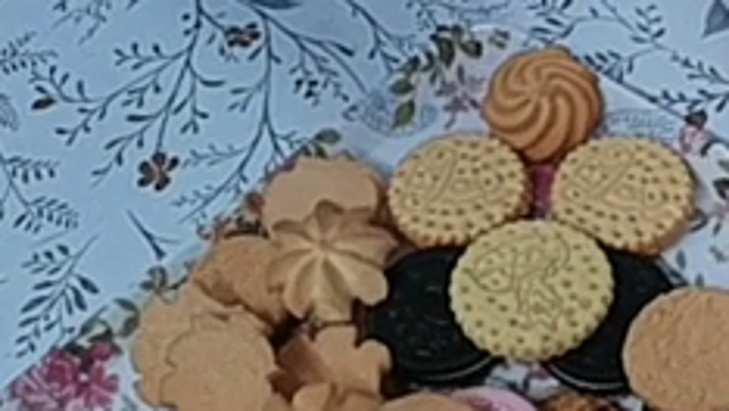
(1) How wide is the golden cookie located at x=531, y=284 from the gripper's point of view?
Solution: 48 millimeters
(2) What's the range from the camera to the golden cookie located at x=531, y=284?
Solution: 307 millimeters
